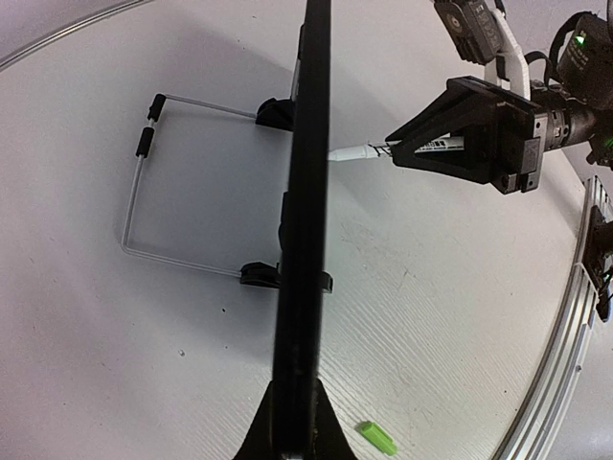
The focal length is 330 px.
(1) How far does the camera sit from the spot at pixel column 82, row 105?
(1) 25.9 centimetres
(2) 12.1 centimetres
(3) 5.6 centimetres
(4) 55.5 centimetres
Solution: (1)
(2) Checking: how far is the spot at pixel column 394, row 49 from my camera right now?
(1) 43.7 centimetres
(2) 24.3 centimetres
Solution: (1)
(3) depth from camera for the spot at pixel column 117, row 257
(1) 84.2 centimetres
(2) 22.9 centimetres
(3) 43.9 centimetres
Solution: (2)
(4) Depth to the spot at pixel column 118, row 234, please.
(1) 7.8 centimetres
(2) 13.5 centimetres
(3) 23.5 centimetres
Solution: (3)
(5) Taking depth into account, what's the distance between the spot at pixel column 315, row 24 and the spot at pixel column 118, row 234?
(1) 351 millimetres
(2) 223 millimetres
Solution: (2)
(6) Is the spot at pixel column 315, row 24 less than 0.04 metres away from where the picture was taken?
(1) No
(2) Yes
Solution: (1)
